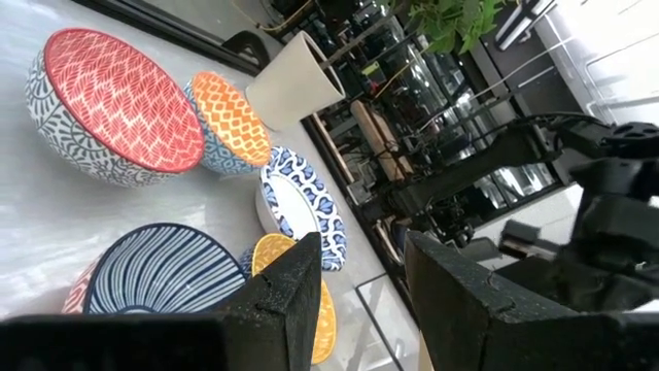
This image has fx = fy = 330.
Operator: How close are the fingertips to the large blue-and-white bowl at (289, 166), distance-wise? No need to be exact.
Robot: 40cm
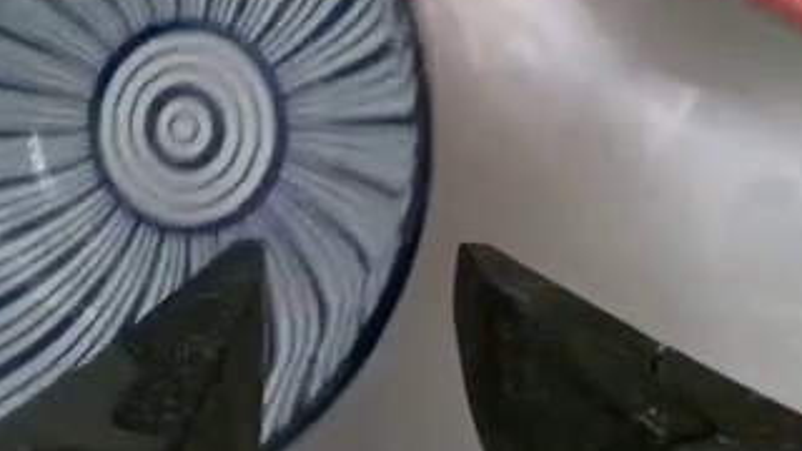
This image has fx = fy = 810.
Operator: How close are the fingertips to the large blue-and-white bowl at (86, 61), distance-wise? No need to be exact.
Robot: 10cm
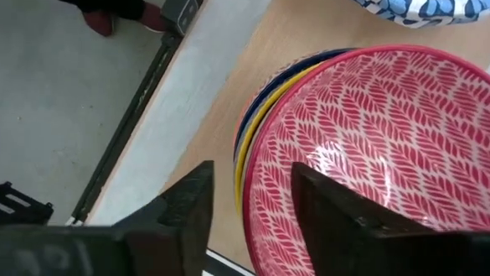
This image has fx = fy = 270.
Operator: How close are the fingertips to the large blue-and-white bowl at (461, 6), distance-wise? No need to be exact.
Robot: 19cm
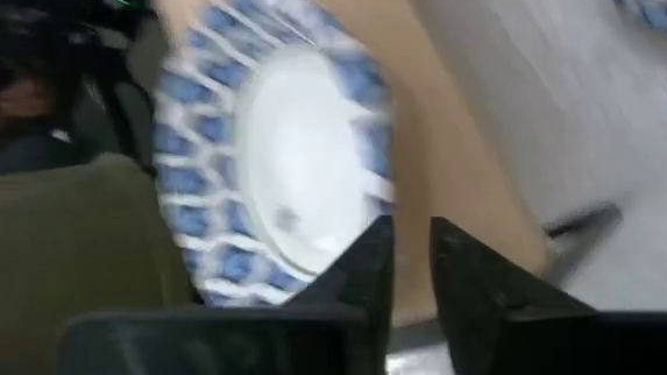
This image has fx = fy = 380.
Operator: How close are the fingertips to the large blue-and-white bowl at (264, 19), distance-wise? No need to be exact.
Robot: 13cm
